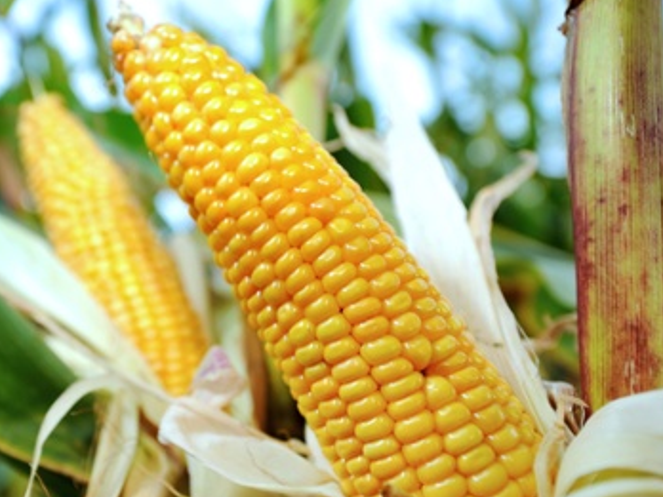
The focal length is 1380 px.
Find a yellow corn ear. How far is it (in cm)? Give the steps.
Position in the image: (107, 240)
Opposite edges: (27, 103), (191, 377)
Size in the image = √((191 − 27)² + (377 − 103)²) = 319 px
Real size ≈ 15.0 cm
Depth = focal length × real size / size in the image = 1380 × 15.0 / 319 = 64.9 cm
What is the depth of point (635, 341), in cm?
45.0
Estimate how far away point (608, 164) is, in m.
0.452
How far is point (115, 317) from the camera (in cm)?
62.6
